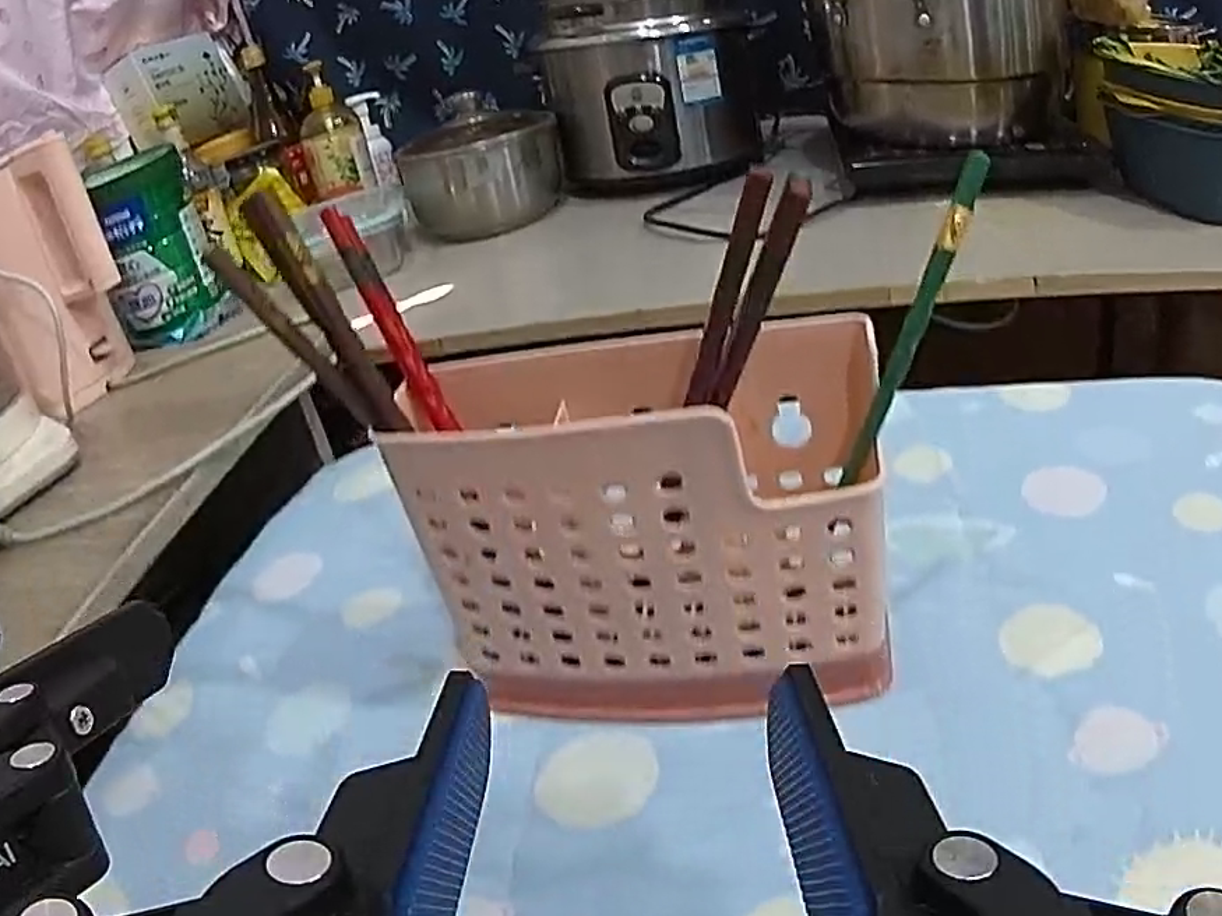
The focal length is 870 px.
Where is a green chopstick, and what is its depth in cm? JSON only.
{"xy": [975, 165], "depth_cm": 28.1}
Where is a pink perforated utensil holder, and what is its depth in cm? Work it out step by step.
Position in the image: (626, 549)
Endpoints: (425, 555), (883, 504)
Size in the image = √((883 − 425)² + (555 − 504)²) = 461 px
Actual size ≈ 17.9 cm
Depth = focal length × actual size ÷ size in the image = 870 × 17.9 ÷ 461 = 33.8 cm
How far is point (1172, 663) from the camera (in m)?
0.313
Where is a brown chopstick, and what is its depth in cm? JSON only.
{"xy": [759, 178], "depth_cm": 23.6}
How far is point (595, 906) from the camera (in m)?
0.289
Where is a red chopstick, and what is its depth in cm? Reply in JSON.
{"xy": [347, 240], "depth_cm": 33.7}
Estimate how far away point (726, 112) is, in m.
0.886
